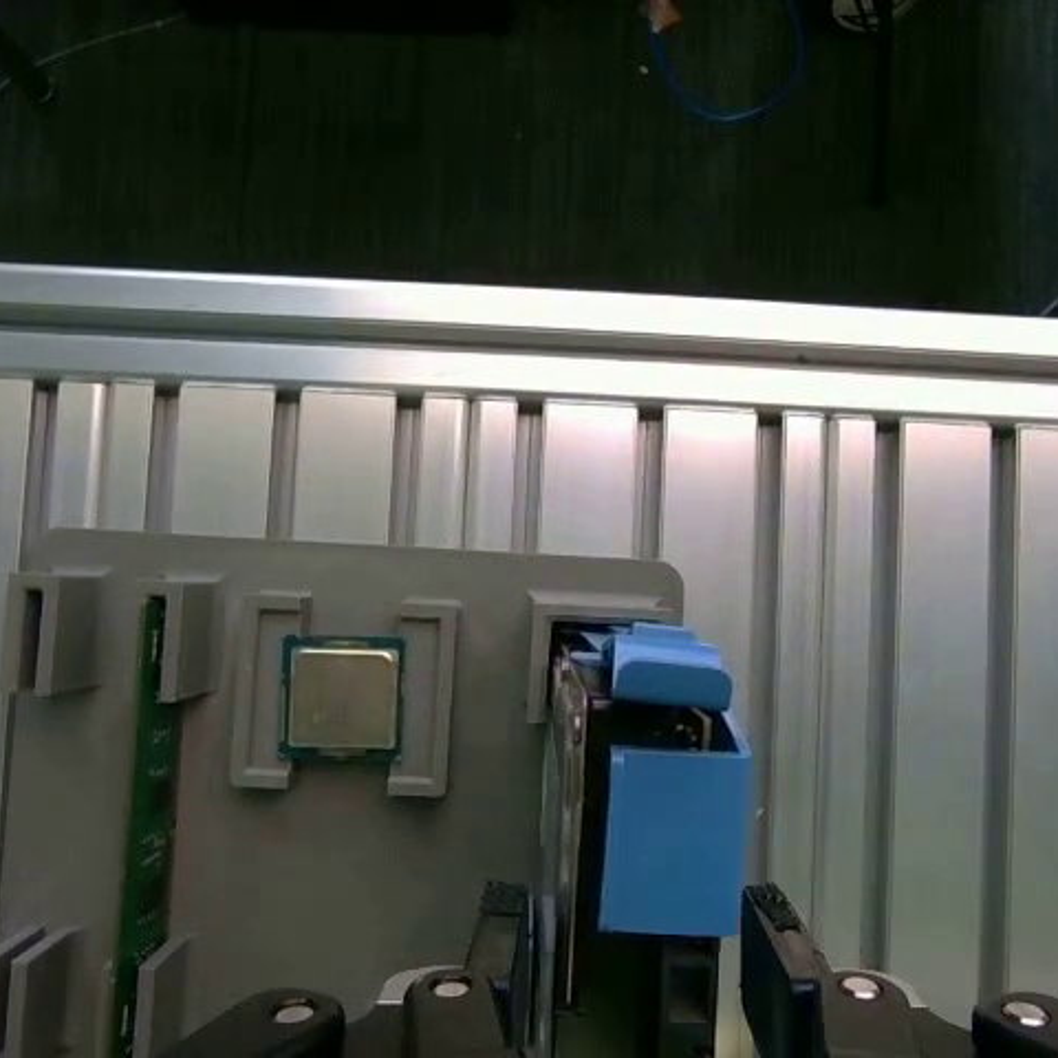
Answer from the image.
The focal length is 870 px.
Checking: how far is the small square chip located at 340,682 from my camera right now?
0.259m

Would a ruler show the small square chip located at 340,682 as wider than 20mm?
Yes

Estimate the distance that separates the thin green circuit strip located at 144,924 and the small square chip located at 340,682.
0.090m

